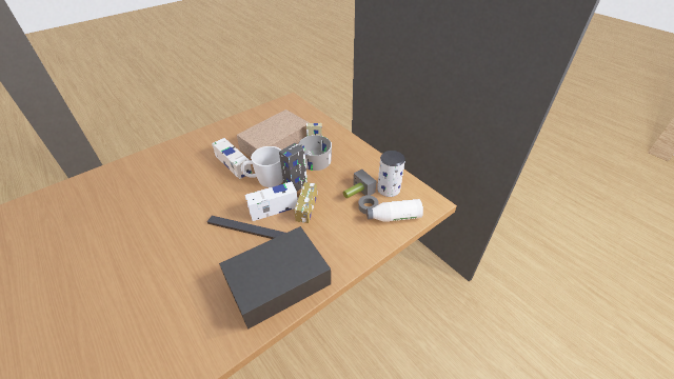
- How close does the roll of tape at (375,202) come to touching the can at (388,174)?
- About 3.3 cm
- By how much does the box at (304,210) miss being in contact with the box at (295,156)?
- About 2.4 cm
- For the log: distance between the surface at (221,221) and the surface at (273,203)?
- About 14.4 cm
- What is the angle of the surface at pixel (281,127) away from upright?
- About 90°
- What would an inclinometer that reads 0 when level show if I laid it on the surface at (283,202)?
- About 90°
